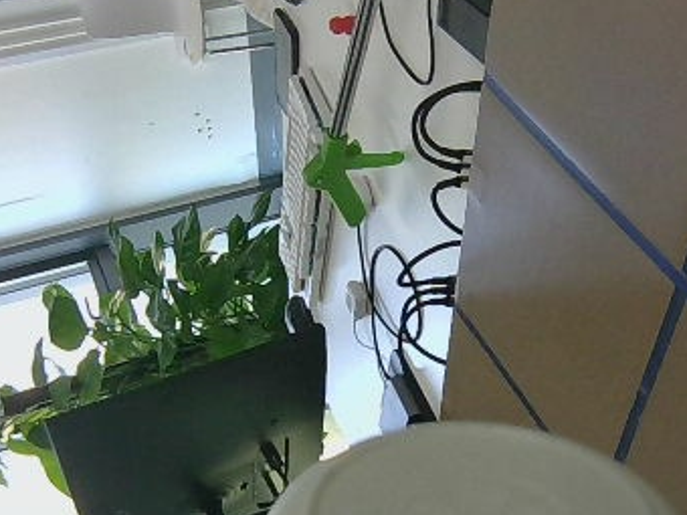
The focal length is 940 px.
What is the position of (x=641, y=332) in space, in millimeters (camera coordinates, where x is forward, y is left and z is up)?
(590, -190, -48)

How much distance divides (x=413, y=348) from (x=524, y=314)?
418 millimetres

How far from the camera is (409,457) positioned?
130 mm

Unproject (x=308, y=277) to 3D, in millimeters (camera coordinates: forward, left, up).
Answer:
(1518, 57, -33)

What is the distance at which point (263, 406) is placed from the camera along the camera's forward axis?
1103mm

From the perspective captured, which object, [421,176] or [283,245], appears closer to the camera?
[421,176]

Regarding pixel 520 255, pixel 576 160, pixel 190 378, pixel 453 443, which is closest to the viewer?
pixel 453 443

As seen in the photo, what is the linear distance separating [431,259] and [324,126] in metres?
0.336

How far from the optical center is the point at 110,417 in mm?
995

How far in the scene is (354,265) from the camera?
4.401 ft

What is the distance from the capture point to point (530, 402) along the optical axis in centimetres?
76.8

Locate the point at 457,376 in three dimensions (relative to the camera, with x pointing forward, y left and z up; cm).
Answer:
(89.9, -11.0, -11.5)

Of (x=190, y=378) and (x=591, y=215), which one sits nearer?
(x=591, y=215)

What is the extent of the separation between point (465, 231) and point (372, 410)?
2.230 ft

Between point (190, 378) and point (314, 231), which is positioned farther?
point (314, 231)

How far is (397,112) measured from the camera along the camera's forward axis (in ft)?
3.452

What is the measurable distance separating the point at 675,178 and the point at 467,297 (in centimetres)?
32.4

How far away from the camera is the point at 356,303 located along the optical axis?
53.15 inches

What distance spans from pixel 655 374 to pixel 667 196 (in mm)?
124

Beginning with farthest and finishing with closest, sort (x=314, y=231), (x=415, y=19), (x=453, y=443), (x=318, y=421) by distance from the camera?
(x=314, y=231) > (x=318, y=421) > (x=415, y=19) > (x=453, y=443)

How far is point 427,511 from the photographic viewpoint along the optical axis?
118 millimetres

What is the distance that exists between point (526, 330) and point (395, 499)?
0.632 metres

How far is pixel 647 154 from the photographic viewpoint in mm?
537
